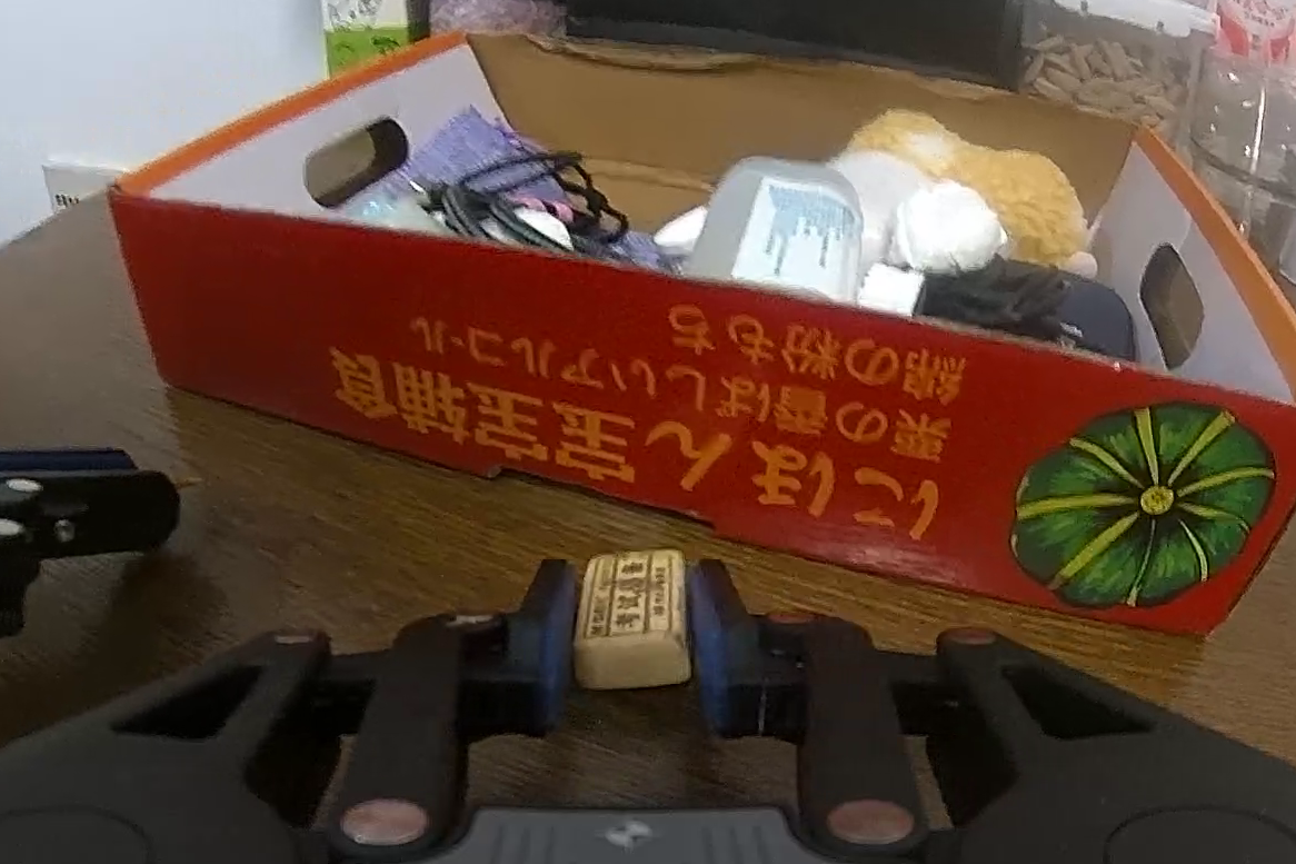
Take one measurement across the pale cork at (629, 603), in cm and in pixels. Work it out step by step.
Physical size ~ 2.6 cm
Edges: (628, 551), (633, 687)
Size in the image = sqrt((633 - 628)**2 + (687 - 551)**2) = 136 px
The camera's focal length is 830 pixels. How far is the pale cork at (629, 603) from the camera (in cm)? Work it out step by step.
Distance = focal length * physical size / size in the image = 830 * 2.6 / 136 = 15.9 cm
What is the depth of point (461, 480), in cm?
21.7
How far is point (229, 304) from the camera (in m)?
0.21
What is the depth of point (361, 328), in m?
0.20
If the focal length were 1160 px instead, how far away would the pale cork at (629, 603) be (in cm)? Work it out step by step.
Distance = focal length * physical size / size in the image = 1160 * 2.6 / 136 = 22.2 cm
